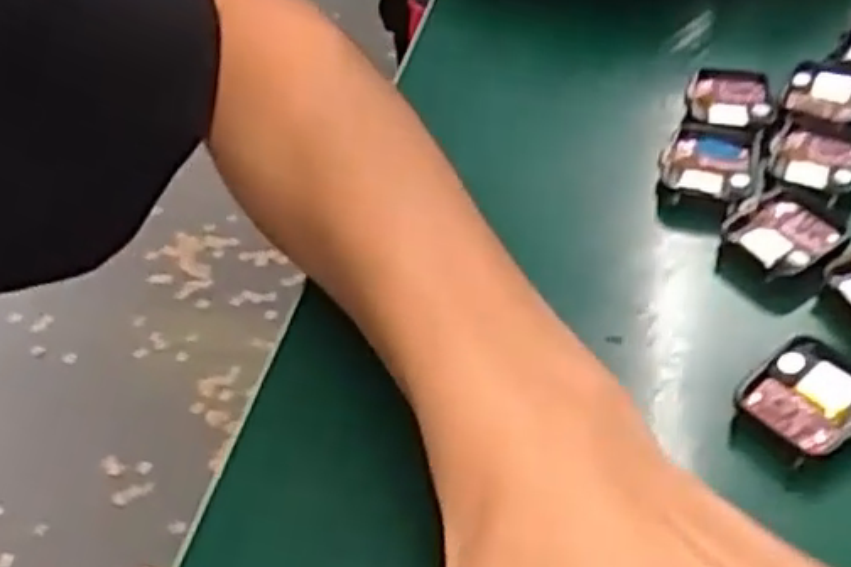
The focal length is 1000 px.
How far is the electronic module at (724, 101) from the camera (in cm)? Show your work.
Edge pixels: (684, 94), (774, 102)
Actual span ≈ 4.0 cm
Span in pixels = √((774 − 684)² + (102 − 94)²) = 90 px
Distance from the camera = focal length × actual span ÷ span in pixels = 1000 × 4.0 ÷ 90 = 44.4 cm
